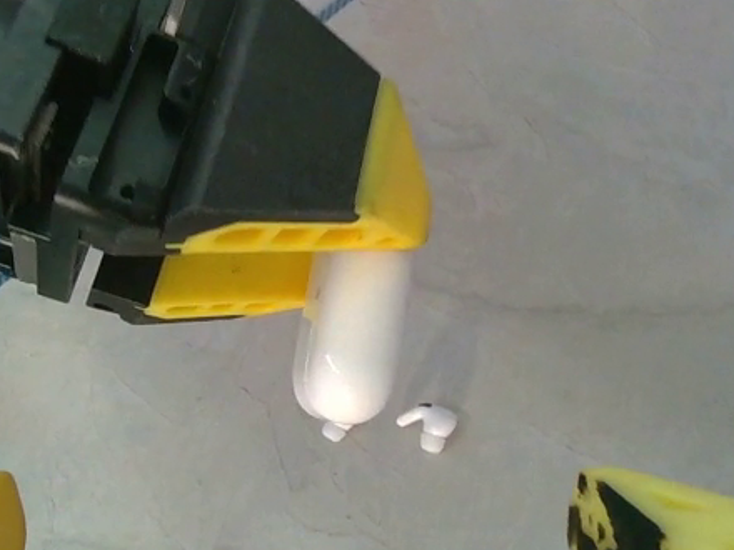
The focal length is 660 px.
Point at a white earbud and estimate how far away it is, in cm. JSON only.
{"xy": [437, 420], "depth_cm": 31.9}
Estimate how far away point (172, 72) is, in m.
0.13
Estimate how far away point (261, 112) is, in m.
0.13
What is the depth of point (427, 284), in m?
0.40
